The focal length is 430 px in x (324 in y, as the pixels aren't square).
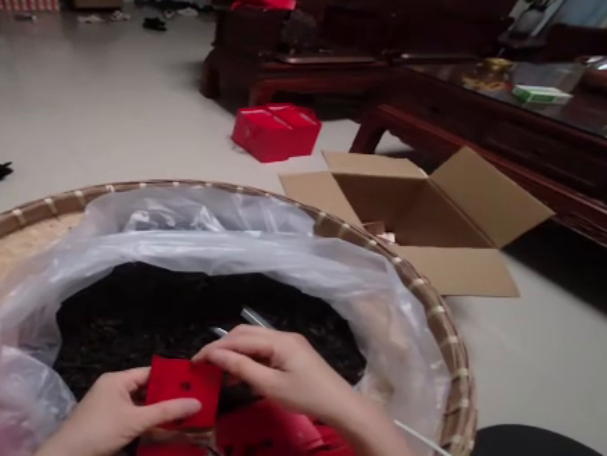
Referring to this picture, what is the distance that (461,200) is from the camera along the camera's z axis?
1.228 m

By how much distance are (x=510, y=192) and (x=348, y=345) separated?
0.741m

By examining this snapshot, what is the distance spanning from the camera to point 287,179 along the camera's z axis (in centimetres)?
121.2

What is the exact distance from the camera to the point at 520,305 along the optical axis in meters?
1.453

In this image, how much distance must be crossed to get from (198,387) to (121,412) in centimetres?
6.5

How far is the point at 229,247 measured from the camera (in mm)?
454

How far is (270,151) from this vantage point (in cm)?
179.1

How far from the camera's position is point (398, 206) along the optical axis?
1.493 meters

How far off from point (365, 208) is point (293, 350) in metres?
1.312

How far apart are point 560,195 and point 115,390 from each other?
148.1 centimetres

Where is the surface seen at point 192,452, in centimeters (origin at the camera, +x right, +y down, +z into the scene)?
(-9.5, 25.4, 36.2)

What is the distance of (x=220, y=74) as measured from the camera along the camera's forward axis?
2.177 metres

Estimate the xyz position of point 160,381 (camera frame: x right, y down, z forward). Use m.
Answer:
(-0.119, 0.171, 0.349)

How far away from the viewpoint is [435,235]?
4.363 ft

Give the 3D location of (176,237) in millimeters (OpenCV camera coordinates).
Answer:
(-140, 13, 459)

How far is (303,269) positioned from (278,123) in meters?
1.453

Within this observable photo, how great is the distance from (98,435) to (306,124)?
1.795 metres

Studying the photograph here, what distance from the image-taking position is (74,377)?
1.312 feet
